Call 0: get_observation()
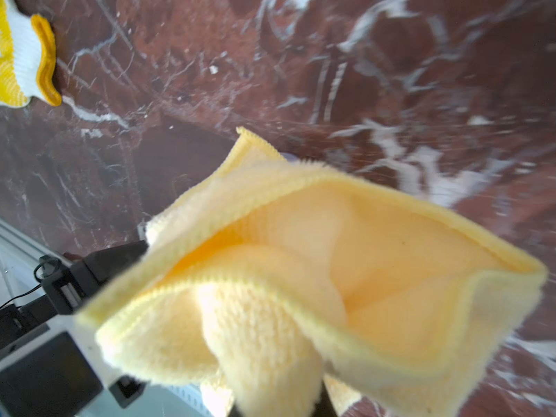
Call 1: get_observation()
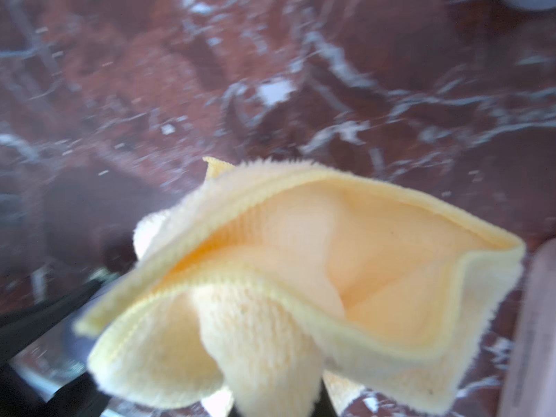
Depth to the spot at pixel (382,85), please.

0.139 metres

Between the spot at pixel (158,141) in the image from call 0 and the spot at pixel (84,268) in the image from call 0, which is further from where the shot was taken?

the spot at pixel (158,141) in the image from call 0

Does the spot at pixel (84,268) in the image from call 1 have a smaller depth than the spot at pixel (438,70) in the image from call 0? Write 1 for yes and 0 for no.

0

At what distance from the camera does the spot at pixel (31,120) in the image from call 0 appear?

0.300 metres

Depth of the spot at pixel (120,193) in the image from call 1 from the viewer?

0.185 metres

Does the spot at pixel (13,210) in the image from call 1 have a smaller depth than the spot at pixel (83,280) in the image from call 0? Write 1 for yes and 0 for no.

0

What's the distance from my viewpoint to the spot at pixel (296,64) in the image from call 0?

0.152 metres

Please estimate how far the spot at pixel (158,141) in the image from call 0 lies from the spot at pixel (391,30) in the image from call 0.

0.201 metres

